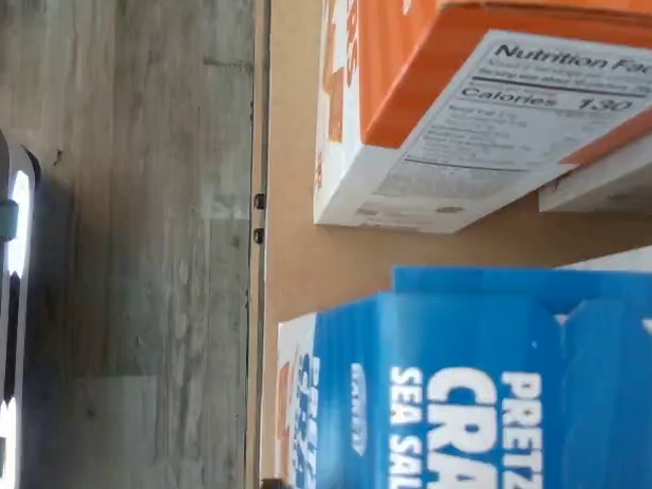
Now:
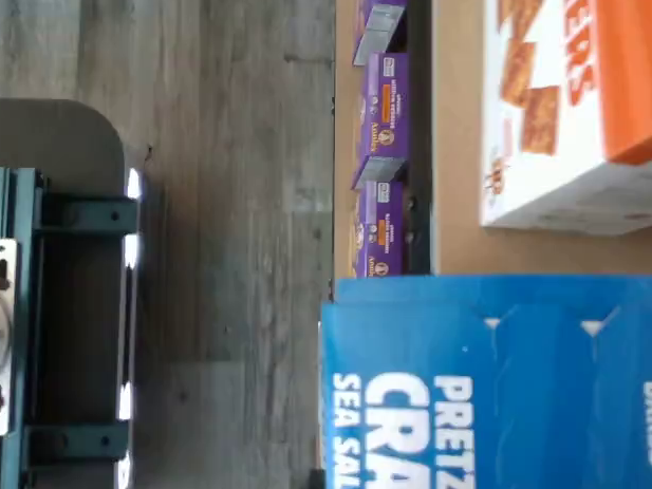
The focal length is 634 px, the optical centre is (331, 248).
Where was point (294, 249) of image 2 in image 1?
[211, 258]
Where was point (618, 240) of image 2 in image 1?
[456, 239]
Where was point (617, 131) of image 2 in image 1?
[366, 109]
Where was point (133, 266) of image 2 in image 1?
[21, 275]
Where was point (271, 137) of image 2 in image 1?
[188, 143]
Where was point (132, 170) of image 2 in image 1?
[20, 172]
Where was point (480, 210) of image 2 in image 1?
[313, 207]
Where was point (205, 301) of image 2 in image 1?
[116, 312]
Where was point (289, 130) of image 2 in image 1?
[207, 135]
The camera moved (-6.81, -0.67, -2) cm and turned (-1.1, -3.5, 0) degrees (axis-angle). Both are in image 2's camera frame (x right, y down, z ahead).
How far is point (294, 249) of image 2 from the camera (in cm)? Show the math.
Match in image 1: (211, 258)
Lens distortion: small
Without the rotation = (211, 258) rotated by (1.1, 3.5, 0) degrees = (251, 246)
Disparity in x = 251 - 294 = -43 px
Pixels from centre = 251 - 331 = -80 px
Depth = (focal length * move right - pixels from centre * move ahead) / disparity = (634 * (-6.81) - (-80) * (-2)) / (-43) = (-4317.54 - 160) / (-43) = -4477.54 / (-43) = 104.1 cm
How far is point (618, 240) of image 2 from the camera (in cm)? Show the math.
Match in image 1: (456, 239)
Lens distortion: small
Without the rotation = (456, 239) rotated by (1.1, 3.5, 0) degrees = (497, 227)
Disparity in x = 497 - 618 = -121 px
Pixels from centre = 497 - 331 = 166 px
Depth = (focal length * move right - pixels from centre * move ahead) / disparity = (634 * (-6.81) - 166 * (-2)) / (-121) = (-4317.54 - (-332)) / (-121) = -3985.54 / (-121) = 32.9 cm
